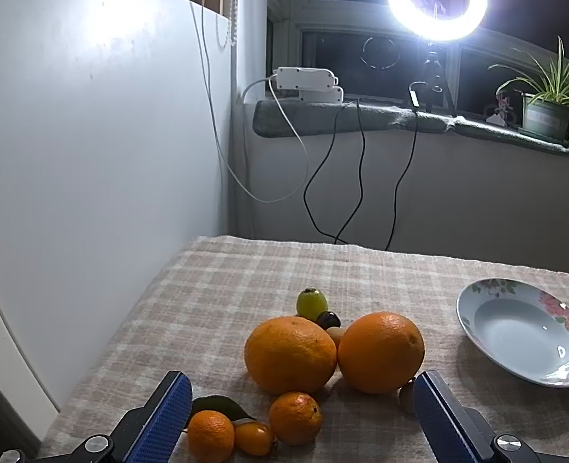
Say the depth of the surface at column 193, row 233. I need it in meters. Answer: 0.568 meters
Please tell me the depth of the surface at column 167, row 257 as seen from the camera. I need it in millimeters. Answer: 481 millimeters
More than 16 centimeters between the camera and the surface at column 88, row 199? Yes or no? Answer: yes
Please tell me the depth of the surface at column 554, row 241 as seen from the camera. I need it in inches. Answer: 26.9 inches
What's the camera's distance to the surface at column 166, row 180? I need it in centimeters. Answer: 46.5 centimeters
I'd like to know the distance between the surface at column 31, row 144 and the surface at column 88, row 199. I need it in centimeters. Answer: 9.5 centimeters
